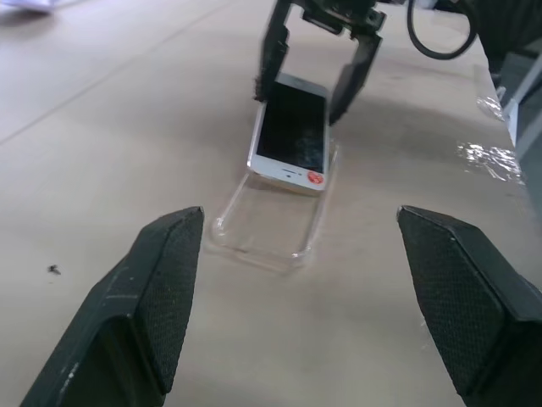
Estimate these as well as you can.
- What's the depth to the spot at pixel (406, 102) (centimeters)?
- Roughly 32.5cm.
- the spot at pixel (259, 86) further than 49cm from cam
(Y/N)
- N.
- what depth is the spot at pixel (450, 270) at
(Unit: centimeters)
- Roughly 7.3cm.
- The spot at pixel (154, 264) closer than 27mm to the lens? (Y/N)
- N.
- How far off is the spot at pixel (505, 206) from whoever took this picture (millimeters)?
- Roughly 228mm.
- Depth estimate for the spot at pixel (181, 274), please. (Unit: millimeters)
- Roughly 81mm.
